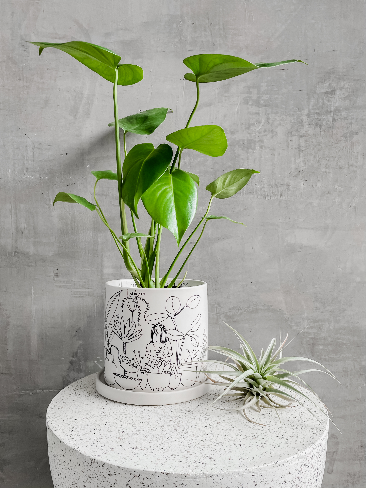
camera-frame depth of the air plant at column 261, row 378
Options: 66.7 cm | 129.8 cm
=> 66.7 cm
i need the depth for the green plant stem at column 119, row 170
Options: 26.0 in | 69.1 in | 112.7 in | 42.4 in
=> 26.0 in
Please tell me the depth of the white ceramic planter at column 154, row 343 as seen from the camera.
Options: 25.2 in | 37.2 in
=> 25.2 in
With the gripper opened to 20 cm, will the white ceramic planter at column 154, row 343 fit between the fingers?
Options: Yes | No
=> Yes
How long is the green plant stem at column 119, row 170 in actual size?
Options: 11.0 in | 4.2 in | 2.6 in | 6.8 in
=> 11.0 in
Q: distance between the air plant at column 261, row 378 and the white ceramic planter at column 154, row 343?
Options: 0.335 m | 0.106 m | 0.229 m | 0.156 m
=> 0.156 m
